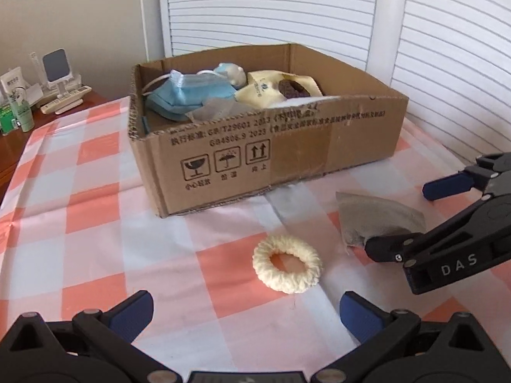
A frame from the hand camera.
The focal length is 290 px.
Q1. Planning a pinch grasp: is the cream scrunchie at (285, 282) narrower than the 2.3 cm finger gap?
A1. No.

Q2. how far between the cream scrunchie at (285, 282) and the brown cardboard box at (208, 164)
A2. roughly 10.0 cm

